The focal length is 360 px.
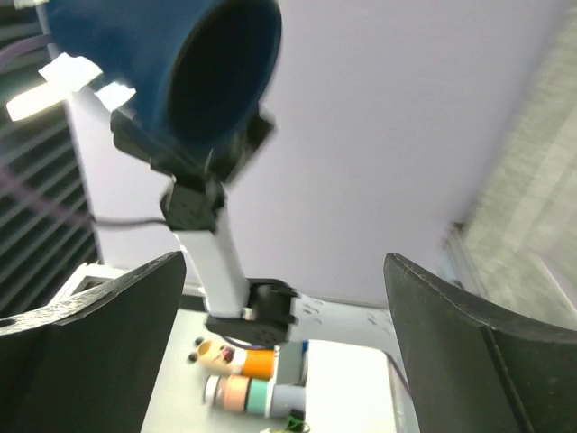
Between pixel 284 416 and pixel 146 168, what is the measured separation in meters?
2.466

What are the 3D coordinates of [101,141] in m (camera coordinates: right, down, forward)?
(-0.418, -0.159, 0.759)

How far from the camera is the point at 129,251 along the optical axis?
3.090ft

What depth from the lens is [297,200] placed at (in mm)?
803

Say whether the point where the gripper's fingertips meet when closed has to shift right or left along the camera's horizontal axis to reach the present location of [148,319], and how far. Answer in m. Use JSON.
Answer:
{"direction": "left", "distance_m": 0.042}

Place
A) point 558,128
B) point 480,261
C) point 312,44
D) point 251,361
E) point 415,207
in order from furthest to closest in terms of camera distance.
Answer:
point 251,361, point 415,207, point 480,261, point 312,44, point 558,128

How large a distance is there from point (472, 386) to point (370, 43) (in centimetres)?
63.1

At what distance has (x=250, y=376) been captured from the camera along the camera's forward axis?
8.876 feet

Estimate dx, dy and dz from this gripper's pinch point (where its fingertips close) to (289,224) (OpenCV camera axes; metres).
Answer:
(-0.007, 0.004, 0.694)

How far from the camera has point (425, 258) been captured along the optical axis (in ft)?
2.858

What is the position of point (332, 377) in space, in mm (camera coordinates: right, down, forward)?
(246, 1078, 2337)

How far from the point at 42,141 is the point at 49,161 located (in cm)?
15.6

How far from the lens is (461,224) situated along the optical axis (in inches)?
31.36

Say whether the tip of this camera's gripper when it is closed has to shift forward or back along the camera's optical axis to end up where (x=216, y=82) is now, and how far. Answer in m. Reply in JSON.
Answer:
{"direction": "forward", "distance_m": 0.029}

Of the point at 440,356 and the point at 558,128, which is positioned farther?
the point at 558,128

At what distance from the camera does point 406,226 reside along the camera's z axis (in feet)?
2.692

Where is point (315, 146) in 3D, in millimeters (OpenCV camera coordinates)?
(43, -139, 725)

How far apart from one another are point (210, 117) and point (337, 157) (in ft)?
1.878

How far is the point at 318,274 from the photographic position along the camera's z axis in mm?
931

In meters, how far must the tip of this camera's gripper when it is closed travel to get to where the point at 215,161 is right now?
0.162

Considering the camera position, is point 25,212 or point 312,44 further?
point 25,212

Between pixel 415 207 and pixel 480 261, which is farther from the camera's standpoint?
pixel 415 207

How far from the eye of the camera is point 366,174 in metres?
0.751

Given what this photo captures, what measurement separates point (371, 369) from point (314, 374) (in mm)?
1102

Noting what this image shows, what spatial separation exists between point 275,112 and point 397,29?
0.846ft

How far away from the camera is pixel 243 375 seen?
2.707m

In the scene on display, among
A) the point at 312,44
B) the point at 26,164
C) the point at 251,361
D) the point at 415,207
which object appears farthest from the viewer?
the point at 251,361
